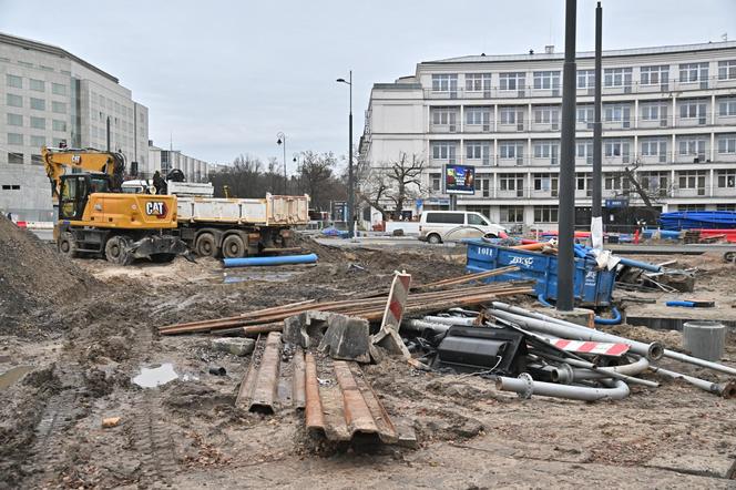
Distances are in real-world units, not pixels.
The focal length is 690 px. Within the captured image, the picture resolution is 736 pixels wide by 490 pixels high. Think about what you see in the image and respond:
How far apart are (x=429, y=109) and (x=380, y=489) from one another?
233 feet

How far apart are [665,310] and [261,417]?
32.7 ft

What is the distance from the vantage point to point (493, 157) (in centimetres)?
7288

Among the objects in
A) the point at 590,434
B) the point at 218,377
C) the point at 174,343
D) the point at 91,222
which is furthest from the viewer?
the point at 91,222

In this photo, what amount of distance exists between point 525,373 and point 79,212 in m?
19.3

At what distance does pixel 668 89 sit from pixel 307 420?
73856 millimetres

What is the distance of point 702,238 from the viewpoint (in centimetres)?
3969

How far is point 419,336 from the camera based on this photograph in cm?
995

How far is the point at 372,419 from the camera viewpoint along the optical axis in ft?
17.2

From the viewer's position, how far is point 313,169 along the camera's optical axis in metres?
70.5

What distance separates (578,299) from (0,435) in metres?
11.3

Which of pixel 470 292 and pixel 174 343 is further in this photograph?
pixel 470 292

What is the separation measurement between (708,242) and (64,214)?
34171 millimetres

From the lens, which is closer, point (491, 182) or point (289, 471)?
point (289, 471)

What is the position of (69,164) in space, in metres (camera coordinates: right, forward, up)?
(-10.66, 24.56, 2.87)

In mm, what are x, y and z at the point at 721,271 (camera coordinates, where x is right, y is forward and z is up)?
(10631, 20734, -784)

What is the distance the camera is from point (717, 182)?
2719 inches

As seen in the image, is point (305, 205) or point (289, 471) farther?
point (305, 205)

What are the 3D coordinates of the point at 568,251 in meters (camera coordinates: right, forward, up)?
(3.06, 10.53, -0.09)

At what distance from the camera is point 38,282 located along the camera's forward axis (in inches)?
508

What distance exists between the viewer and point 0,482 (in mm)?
4320

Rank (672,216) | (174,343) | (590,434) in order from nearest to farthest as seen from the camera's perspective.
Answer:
(590,434), (174,343), (672,216)

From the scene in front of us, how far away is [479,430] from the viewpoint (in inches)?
225
